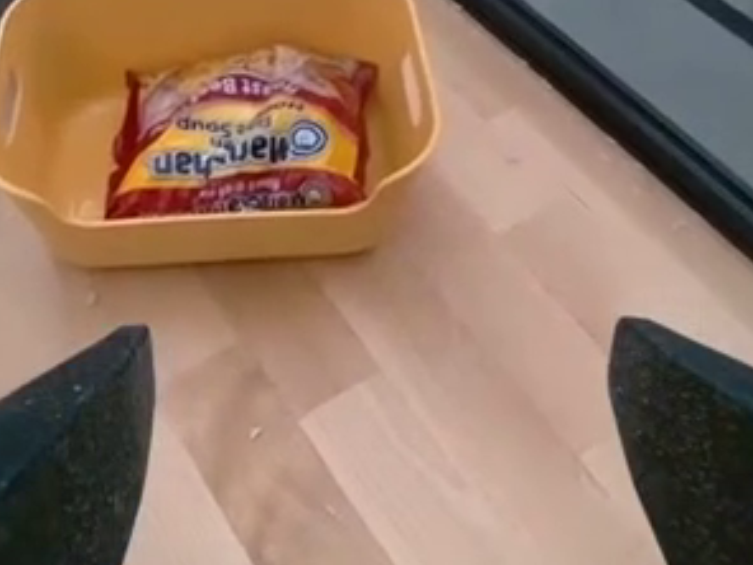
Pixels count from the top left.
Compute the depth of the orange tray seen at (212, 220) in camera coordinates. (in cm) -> Approximately 36.9cm
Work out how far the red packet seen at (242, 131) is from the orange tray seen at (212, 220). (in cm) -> Approximately 5.5cm
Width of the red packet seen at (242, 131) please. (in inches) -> Approximately 5.1in
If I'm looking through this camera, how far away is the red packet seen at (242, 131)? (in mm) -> Approximately 401mm
